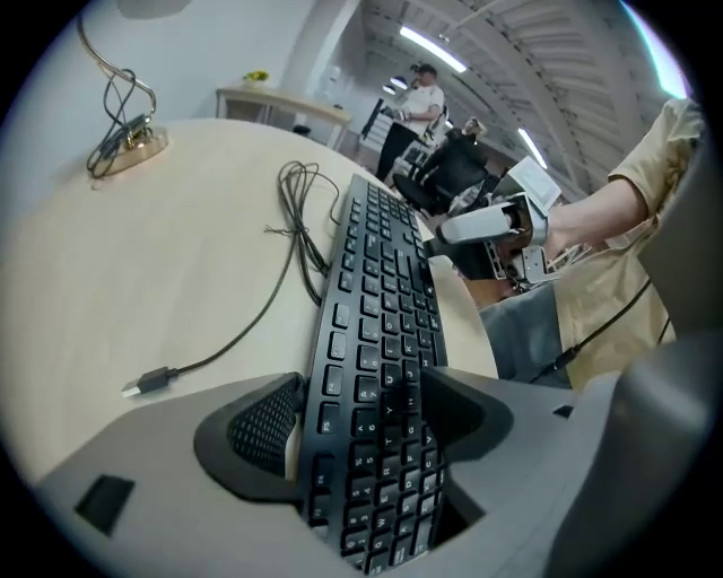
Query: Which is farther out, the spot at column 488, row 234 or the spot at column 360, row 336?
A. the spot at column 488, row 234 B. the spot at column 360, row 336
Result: A. the spot at column 488, row 234
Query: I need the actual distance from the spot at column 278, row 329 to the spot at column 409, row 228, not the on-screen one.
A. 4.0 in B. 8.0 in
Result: B. 8.0 in
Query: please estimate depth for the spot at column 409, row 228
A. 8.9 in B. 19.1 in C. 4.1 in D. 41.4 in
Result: A. 8.9 in
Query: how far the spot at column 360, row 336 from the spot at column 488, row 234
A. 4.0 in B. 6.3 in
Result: B. 6.3 in
